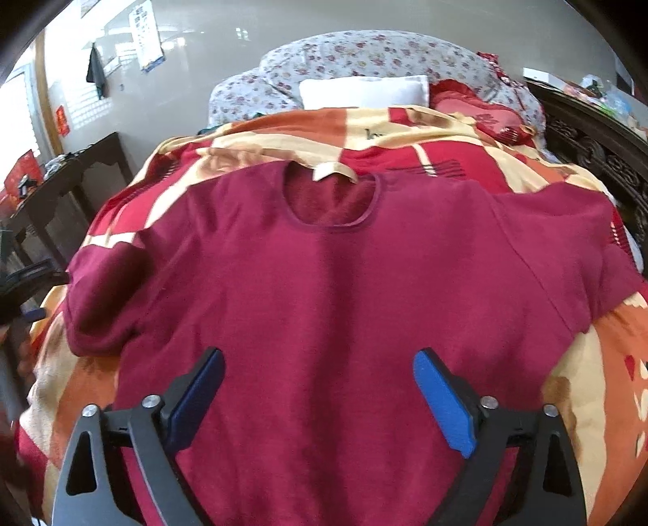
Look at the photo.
point (234, 280) depth value ... 193mm
greater camera distance (the maroon shirt at (324, 291), point (200, 126)) ... point (200, 126)
the blanket at (259, 134) depth from viewpoint ... 395mm
larger camera distance the white pillow at (365, 91) or point (410, 466) ... the white pillow at (365, 91)
